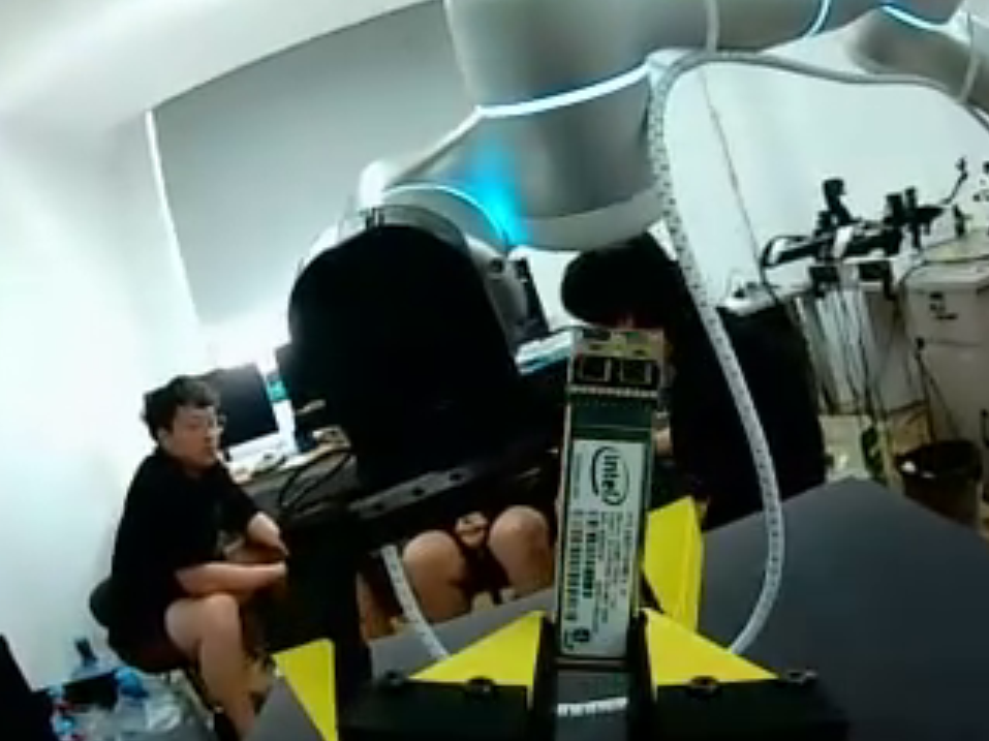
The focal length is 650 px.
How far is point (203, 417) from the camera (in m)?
1.552
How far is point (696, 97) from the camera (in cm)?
272.5
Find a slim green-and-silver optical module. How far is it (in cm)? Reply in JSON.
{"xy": [606, 497], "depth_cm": 10.2}
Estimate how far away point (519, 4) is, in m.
0.281
